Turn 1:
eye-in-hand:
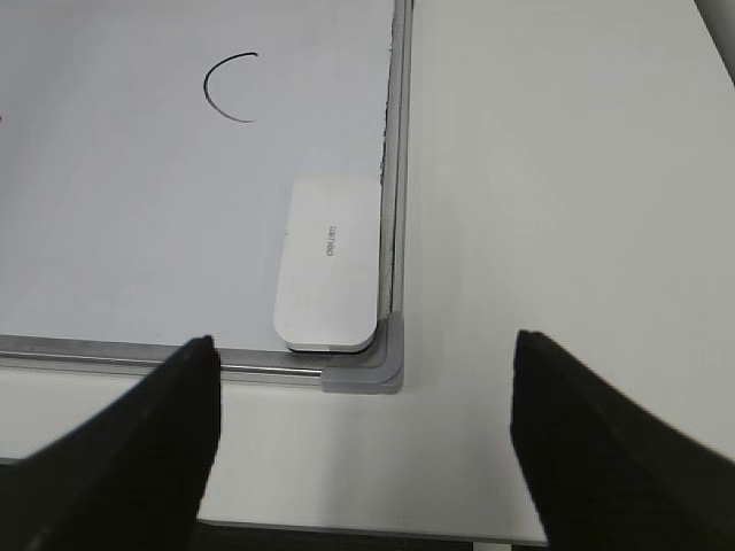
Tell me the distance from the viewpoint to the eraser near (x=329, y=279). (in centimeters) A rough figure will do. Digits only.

34

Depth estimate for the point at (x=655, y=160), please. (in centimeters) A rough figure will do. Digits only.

44

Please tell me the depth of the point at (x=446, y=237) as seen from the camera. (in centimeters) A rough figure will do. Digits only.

40

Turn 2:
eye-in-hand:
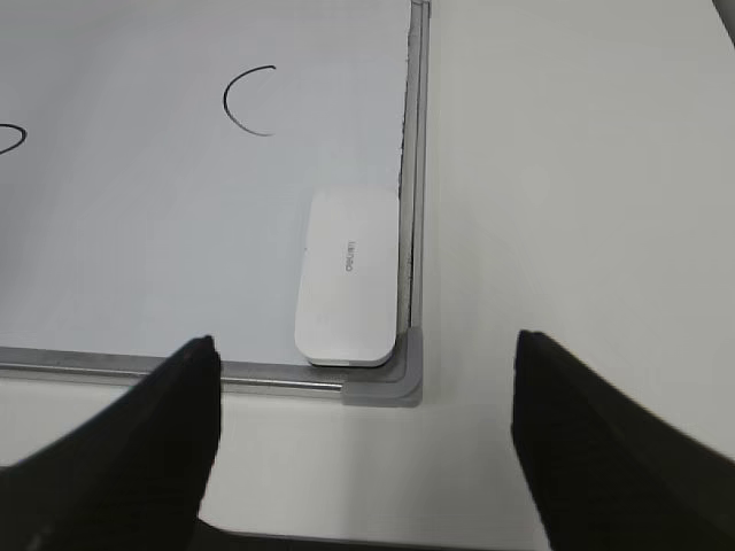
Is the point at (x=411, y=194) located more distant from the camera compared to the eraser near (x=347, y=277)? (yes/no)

Yes.

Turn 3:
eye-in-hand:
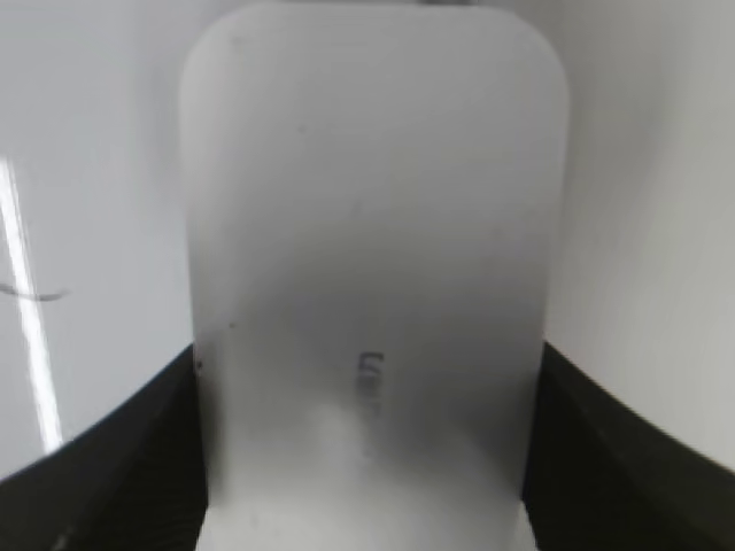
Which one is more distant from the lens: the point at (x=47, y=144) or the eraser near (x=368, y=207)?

point at (x=47, y=144)

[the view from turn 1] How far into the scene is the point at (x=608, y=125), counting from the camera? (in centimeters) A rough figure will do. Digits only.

46

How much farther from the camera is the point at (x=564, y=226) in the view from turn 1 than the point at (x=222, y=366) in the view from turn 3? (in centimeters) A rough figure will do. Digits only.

31

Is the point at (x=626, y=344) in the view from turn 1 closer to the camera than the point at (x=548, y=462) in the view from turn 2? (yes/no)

No.

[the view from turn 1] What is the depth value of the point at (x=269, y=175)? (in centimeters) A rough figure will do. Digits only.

43

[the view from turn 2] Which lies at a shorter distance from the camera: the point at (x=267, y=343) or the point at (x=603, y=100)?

point at (x=267, y=343)

